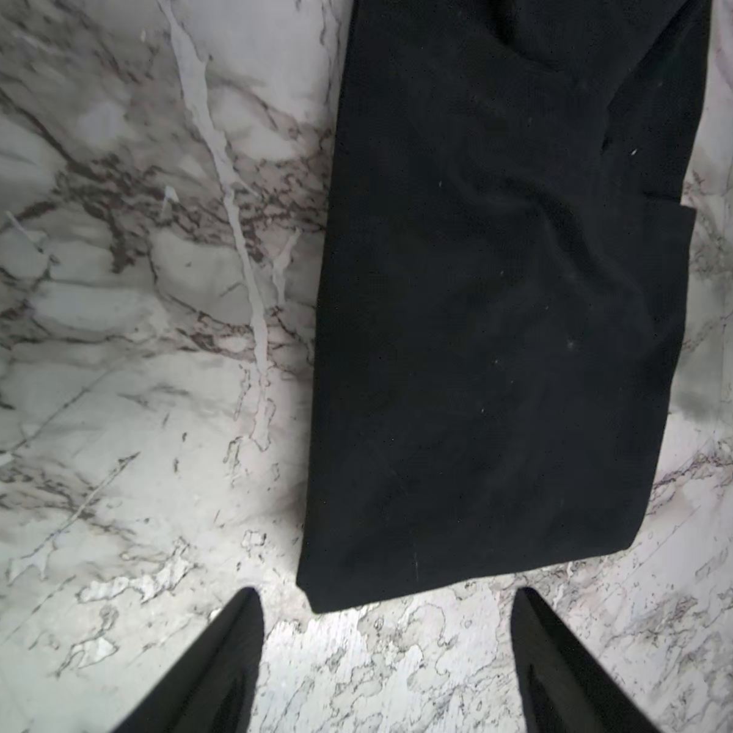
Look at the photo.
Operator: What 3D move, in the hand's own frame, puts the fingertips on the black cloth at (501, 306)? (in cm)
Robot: It's 5.4 centimeters right, 3.0 centimeters up and 11.5 centimeters forward in the gripper's frame.
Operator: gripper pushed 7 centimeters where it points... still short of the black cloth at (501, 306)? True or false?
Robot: true
